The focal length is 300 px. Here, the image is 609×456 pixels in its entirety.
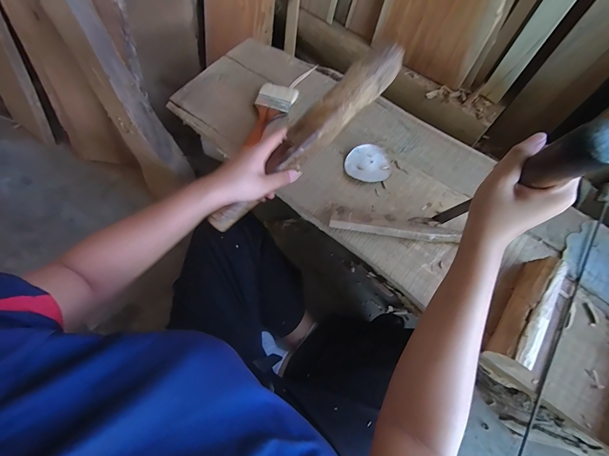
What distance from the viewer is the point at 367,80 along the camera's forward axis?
436mm

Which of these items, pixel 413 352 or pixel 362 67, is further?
pixel 362 67

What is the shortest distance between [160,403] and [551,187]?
35.9cm

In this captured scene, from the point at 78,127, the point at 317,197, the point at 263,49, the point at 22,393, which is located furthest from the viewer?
the point at 78,127

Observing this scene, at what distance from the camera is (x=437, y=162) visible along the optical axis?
0.564 m

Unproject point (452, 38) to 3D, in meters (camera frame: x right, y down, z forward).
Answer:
(0.333, -0.425, 0.671)

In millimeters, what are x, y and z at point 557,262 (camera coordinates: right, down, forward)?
(370, 50, 437)

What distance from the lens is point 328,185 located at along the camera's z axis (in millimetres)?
558

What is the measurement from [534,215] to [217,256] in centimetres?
53.1

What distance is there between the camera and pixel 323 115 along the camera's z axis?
1.424ft

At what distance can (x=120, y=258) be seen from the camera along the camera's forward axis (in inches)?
14.50

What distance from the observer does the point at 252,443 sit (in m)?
0.228

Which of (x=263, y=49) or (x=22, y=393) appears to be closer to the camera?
(x=22, y=393)

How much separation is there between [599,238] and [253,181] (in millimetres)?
571

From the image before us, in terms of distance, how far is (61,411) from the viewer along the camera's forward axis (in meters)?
0.165

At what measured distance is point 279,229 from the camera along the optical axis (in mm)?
856

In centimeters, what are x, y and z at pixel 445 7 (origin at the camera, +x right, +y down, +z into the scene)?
(30.4, -47.4, 64.3)

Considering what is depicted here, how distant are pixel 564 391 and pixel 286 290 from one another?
19.09 inches

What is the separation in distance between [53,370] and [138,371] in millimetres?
48

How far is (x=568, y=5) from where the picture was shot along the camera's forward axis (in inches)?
21.66

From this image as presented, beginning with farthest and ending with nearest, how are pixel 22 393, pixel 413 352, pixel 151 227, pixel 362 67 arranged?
pixel 362 67, pixel 151 227, pixel 413 352, pixel 22 393

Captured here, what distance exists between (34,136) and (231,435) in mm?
1220

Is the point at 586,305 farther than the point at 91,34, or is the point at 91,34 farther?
the point at 91,34
